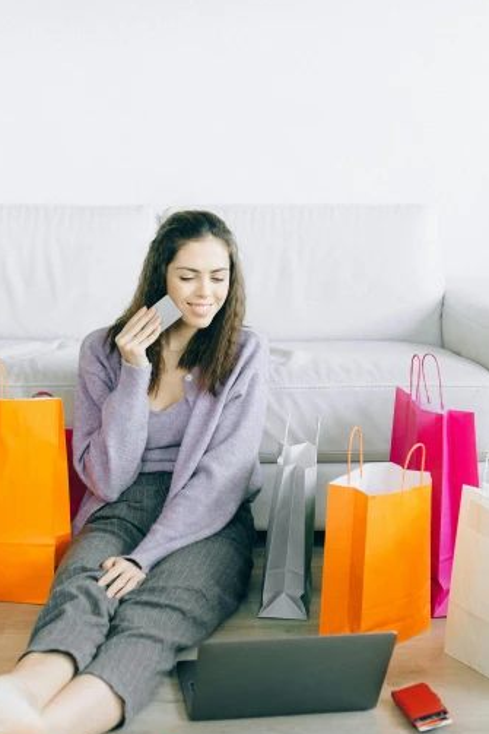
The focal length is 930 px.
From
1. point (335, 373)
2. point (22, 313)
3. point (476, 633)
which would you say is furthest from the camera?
point (22, 313)

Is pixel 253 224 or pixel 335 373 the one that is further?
pixel 253 224

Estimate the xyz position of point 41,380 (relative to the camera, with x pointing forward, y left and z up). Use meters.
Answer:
(2.09, 0.46, -0.03)

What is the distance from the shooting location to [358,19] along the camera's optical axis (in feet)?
9.27

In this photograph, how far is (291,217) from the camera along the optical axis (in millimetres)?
2636

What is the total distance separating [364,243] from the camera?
261 cm

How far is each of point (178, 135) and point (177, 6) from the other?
394mm

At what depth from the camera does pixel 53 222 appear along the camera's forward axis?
2594 millimetres

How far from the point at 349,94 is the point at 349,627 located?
5.85ft

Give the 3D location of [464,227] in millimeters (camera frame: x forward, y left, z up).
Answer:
(2945, -698, 443)

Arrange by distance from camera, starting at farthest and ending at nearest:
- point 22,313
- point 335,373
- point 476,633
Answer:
point 22,313 > point 335,373 > point 476,633

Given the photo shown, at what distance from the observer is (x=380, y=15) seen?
2.83m

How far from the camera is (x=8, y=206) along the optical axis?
8.64ft

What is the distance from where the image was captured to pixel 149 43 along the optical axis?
2.80 meters

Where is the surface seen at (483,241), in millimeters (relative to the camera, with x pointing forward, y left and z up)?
(2957, -760, 398)

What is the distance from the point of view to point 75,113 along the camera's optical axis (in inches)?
111

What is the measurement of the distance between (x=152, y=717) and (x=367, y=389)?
898mm

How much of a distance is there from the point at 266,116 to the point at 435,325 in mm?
855

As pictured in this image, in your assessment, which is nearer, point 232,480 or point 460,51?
point 232,480

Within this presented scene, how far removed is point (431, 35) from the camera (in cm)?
284

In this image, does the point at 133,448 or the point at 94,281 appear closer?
the point at 133,448

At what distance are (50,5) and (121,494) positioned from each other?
1.68m

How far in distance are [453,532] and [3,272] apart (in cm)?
140
